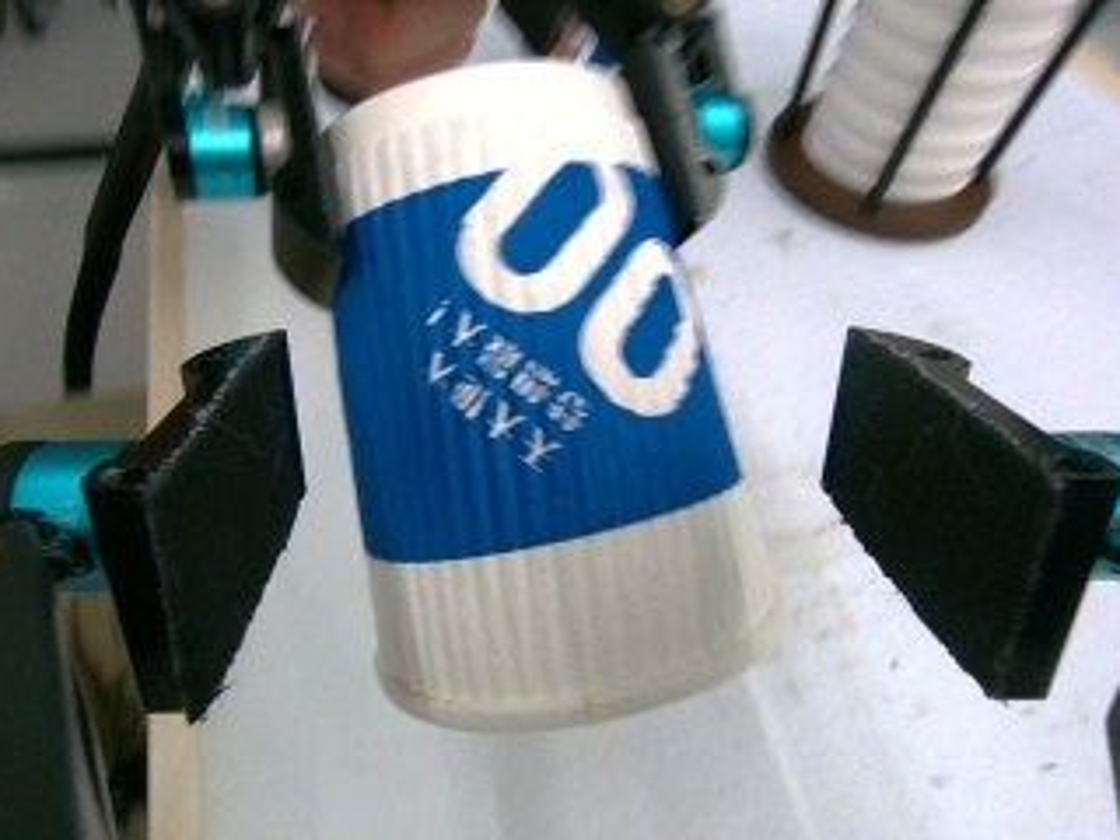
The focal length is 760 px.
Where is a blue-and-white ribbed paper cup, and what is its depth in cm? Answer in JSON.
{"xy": [572, 575], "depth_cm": 10.8}
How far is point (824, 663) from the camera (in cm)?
22.4
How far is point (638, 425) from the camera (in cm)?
11.0
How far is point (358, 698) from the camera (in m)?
0.214
